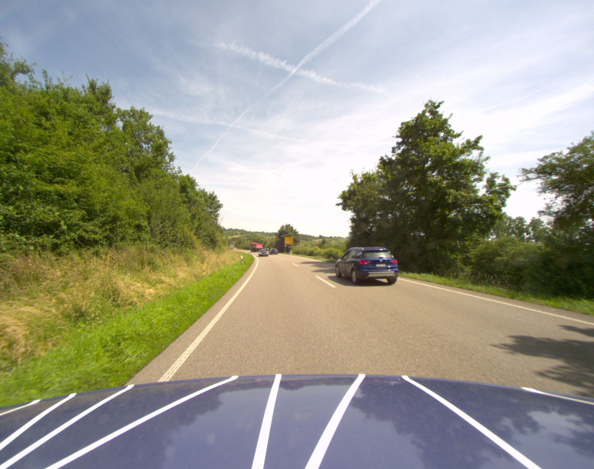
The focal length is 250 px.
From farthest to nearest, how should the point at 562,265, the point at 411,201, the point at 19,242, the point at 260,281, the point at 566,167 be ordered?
the point at 411,201
the point at 260,281
the point at 566,167
the point at 562,265
the point at 19,242

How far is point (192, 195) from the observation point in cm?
4186

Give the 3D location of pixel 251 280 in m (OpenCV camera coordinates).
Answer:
(-2.55, 2.51, 13.11)

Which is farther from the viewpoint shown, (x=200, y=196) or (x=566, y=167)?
(x=200, y=196)

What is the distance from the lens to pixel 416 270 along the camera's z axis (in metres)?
8.05

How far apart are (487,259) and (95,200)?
136 feet

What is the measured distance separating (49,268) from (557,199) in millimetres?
17740

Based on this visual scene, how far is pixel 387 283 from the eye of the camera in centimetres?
789

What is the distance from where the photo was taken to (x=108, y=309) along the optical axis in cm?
569

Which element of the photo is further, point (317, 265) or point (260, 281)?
point (317, 265)

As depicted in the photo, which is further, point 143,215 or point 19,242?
point 143,215

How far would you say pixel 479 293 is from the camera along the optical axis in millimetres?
8446

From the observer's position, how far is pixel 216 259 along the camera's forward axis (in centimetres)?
2058

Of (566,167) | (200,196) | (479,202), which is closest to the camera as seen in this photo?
(566,167)

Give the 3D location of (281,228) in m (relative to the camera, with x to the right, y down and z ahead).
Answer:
(-4.72, -1.51, 71.40)

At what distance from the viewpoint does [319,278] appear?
1333 centimetres

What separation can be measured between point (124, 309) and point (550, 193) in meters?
14.9

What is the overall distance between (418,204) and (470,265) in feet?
99.9

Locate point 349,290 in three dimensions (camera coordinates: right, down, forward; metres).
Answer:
(1.96, 2.17, 9.53)

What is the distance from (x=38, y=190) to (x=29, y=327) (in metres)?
5.01

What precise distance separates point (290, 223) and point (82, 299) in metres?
68.7

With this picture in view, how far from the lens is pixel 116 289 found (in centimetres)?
617

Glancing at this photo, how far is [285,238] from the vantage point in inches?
2840
